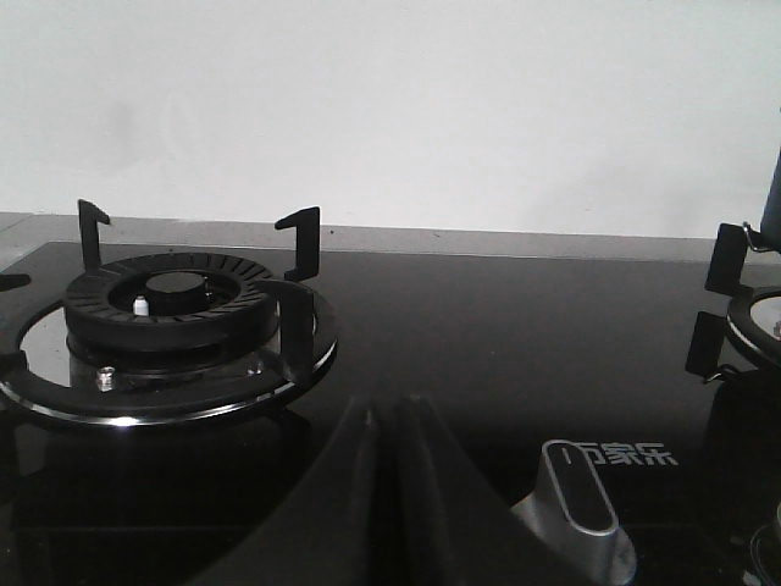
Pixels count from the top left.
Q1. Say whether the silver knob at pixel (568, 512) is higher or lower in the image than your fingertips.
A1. lower

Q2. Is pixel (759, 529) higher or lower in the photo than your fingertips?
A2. lower

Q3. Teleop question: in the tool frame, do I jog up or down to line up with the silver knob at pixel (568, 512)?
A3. down

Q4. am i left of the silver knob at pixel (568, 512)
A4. yes

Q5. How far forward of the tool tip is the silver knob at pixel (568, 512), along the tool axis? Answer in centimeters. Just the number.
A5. 4.2

